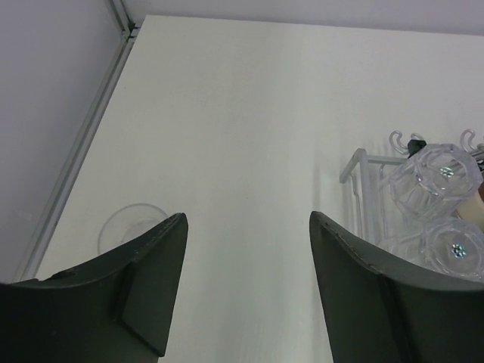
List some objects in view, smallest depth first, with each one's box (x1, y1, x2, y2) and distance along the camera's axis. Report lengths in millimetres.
- clear plastic cup: [378, 217, 484, 281]; 267 mm
- clear plastic cup: [380, 144, 482, 222]; 295 mm
- white cup rack: [340, 129, 482, 244]; 414 mm
- clear plastic cup: [98, 203, 168, 255]; 421 mm

